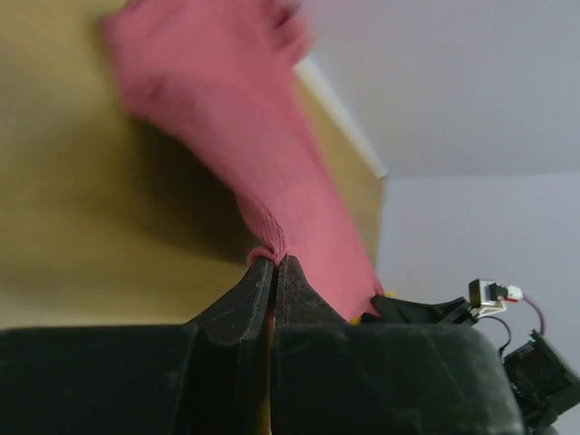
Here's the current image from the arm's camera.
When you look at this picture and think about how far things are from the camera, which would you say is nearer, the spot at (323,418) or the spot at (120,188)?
spot at (323,418)

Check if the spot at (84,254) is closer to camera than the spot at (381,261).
yes

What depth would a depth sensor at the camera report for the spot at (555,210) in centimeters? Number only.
77.9

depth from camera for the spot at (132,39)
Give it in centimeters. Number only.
27.3

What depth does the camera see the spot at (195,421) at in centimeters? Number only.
3.7

